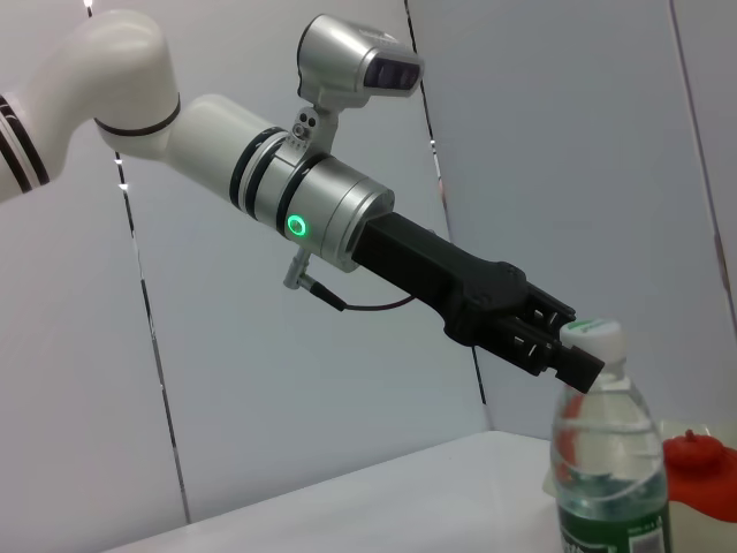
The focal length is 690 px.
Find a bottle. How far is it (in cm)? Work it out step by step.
Location: (610, 478)
Opposite edges: (552, 442), (657, 434)
Span in the image = √((657 − 552)² + (442 − 434)²) = 105 px
Physical span ≈ 5.7 cm
Depth = focal length × physical span / span in the image = 690 × 5.7 / 105 = 37.5 cm
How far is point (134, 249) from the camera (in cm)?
82.3
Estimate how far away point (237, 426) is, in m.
0.854
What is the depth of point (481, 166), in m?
0.882
